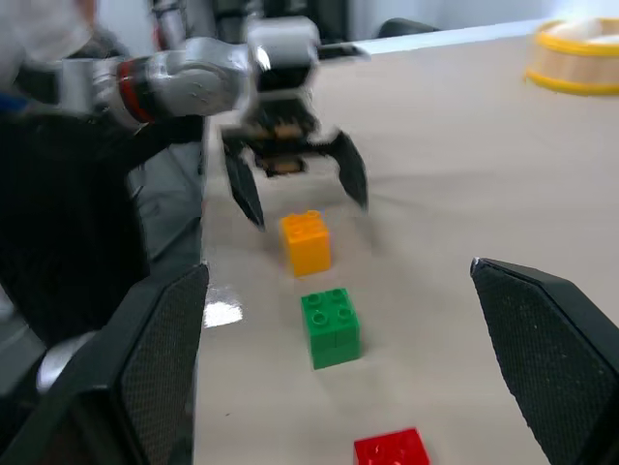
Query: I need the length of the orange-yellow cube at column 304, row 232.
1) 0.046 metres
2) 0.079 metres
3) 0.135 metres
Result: 1) 0.046 metres
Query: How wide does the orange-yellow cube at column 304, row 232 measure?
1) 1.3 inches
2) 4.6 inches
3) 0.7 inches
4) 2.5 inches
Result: 1) 1.3 inches
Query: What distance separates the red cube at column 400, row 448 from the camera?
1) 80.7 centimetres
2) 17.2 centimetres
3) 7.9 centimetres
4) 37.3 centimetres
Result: 2) 17.2 centimetres
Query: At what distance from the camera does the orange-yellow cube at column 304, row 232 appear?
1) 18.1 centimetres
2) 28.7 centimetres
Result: 2) 28.7 centimetres
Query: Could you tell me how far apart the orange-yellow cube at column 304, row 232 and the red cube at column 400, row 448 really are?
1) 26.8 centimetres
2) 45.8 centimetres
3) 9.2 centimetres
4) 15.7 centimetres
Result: 4) 15.7 centimetres
